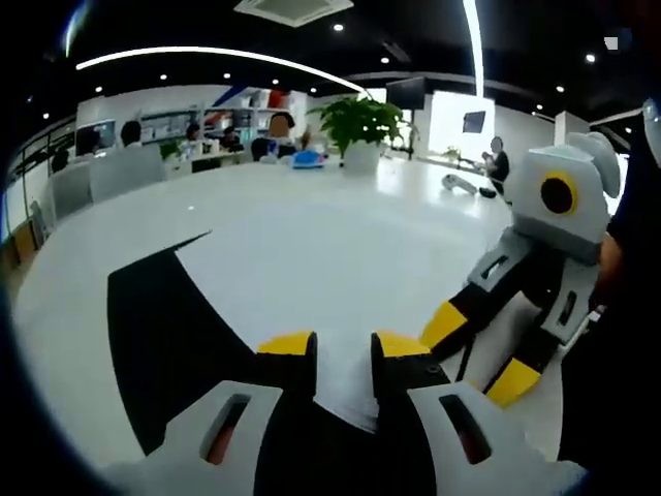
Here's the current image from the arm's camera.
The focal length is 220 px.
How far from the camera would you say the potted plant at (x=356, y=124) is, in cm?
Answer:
About 68.4 cm.
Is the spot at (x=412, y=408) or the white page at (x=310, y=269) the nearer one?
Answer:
The spot at (x=412, y=408).
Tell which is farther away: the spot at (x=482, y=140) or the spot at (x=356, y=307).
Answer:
The spot at (x=482, y=140).
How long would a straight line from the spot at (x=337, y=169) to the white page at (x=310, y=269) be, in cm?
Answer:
About 70.6 cm.
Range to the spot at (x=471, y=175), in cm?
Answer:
About 137.3 cm.
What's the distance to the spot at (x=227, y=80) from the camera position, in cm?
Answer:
About 370.9 cm.
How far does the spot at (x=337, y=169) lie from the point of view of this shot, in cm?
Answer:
About 83.7 cm.
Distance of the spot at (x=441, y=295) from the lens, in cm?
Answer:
About 17.4 cm.
